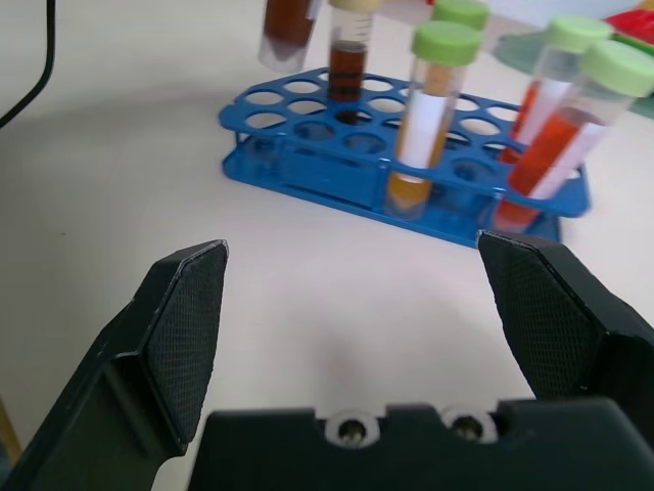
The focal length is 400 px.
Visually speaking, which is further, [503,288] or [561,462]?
[503,288]

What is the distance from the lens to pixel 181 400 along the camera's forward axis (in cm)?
7.2

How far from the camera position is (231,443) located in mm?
51

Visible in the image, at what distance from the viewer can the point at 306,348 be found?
0.208 metres

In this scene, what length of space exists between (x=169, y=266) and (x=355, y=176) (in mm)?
207

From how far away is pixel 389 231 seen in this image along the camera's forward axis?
0.281 meters

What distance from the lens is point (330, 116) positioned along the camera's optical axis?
0.294 meters

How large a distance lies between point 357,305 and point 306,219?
0.259 ft

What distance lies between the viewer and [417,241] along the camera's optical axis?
0.907 feet

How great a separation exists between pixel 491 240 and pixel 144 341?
79mm

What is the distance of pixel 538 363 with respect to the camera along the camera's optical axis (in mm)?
79

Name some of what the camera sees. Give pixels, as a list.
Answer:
- pale cap [354, 4]

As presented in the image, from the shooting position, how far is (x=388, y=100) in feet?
1.102

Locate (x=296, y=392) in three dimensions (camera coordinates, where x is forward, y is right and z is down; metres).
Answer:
(0.191, -0.011, 0.068)

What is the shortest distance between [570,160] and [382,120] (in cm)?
12.6

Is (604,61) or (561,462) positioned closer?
(561,462)

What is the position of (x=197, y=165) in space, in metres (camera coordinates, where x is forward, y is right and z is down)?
(0.315, -0.094, -0.062)

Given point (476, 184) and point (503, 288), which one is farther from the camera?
point (476, 184)
